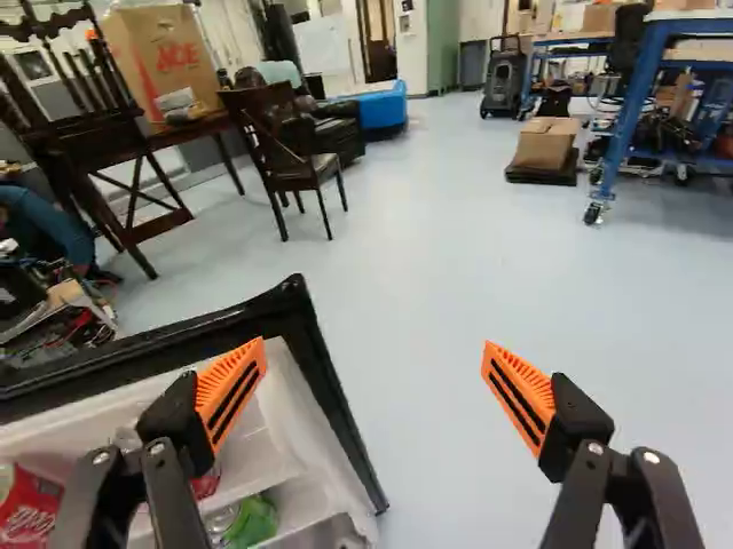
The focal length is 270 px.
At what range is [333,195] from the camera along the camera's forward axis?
252.8 cm

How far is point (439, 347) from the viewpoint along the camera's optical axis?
1.120 meters

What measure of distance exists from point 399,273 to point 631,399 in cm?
105.4

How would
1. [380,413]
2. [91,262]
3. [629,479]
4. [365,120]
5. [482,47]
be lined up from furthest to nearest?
[482,47] → [365,120] → [91,262] → [380,413] → [629,479]

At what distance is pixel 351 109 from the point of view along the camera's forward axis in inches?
109.25

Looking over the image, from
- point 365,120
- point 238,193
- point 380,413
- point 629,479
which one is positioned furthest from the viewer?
point 365,120

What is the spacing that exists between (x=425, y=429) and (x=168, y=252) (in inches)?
86.78

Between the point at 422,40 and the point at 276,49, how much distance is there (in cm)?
308.0

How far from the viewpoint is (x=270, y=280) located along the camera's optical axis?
5.274ft

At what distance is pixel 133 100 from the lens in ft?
5.174

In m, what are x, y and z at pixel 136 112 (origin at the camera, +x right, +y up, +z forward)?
(-1.353, 0.970, 1.488)

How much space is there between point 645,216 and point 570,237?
560 millimetres

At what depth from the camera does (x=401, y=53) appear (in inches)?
210.70

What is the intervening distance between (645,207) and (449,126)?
9.741ft

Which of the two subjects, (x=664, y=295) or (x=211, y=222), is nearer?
(x=664, y=295)

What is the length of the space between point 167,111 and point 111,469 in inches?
92.62

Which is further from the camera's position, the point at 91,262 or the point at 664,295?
the point at 91,262

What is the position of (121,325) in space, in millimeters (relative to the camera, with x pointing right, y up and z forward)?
(-1392, -218, 1458)

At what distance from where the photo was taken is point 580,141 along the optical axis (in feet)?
9.082

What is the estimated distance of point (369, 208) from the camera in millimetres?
2216

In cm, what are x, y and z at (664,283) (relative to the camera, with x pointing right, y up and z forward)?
(132.9, 1.1, 123.6)

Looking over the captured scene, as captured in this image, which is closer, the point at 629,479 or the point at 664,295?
the point at 629,479

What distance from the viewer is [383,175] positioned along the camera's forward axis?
9.029 ft
